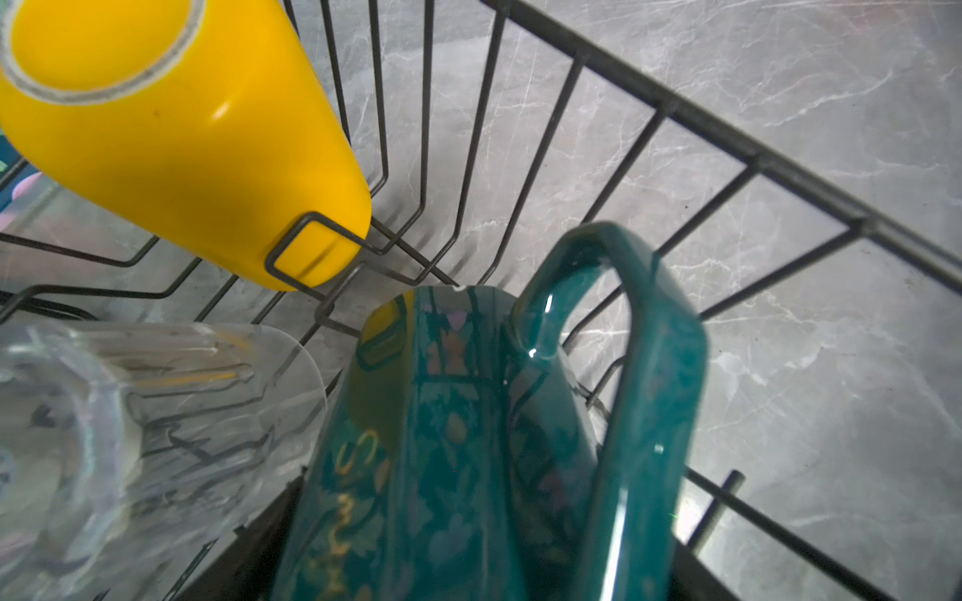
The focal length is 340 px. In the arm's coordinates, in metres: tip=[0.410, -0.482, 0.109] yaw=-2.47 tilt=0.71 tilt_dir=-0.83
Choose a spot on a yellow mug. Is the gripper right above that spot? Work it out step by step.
Yellow mug: pixel (182, 145)
Spot straight below the gripper: (469, 448)
Gap right in the picture ≈ -0.067 m
Gap up in the picture ≈ 0.084 m
Picture right, in the arm's axes = (cos(yaw), sin(yaw)) = (cos(-2.47), sin(-2.47)) = (-0.783, -0.622)
Picture up, in the arm's axes = (-sin(yaw), cos(yaw)) = (0.622, -0.783)
Move = gap right × picture right + gap up × picture up = -0.067 × (-0.783, -0.622) + 0.084 × (0.622, -0.783) = (0.105, -0.024) m
Goal = tip + move = (0.410, -0.482) + (0.105, -0.024) = (0.515, -0.506) m
Distance to move = √(0.105² + (-0.024)²) = 0.108 m
Lined up (within 0.02 m)? 0.108 ≥ 0.02, so no
